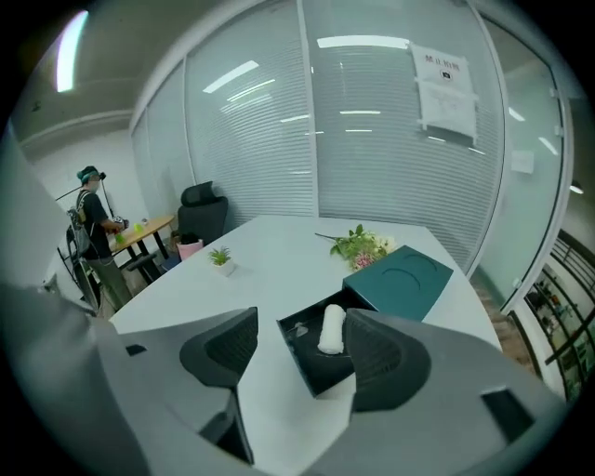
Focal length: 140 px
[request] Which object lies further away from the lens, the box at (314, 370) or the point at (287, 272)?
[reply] Farther: the point at (287, 272)
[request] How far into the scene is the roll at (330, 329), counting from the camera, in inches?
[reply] I'd estimate 8.3 inches.
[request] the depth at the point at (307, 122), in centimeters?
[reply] That's 61.3 centimeters.
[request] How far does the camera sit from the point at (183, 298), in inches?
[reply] The camera is 12.6 inches from the point at (183, 298).
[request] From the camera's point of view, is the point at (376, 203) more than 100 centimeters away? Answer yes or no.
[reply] No
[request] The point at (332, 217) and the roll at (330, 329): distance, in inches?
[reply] It's about 27.3 inches.
